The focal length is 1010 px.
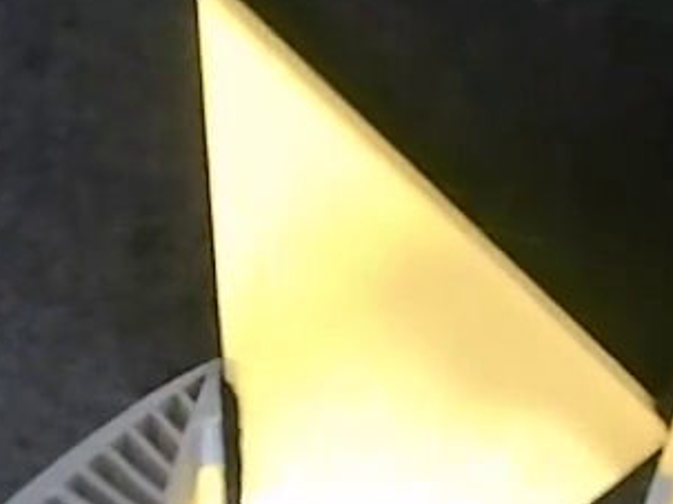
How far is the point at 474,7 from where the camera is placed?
0.098 metres

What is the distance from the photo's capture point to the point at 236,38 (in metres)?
0.102

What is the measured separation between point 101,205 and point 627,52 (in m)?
0.057

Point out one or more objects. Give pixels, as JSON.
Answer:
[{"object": "yellow triangle", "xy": [365, 385]}]

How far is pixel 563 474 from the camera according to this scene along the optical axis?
0.375 feet

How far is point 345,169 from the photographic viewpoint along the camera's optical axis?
0.353ft

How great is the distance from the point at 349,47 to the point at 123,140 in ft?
0.087

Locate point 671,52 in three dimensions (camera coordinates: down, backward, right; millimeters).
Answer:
(-19, -99, 33)

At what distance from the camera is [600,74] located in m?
0.100

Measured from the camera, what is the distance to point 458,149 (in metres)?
0.105

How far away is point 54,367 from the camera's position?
12.0cm

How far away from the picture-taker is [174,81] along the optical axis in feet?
0.343

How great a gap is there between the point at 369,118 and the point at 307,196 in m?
0.011

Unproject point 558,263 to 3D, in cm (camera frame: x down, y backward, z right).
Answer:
(0.1, -11.0, 2.4)

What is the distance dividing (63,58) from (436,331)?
1.94 inches
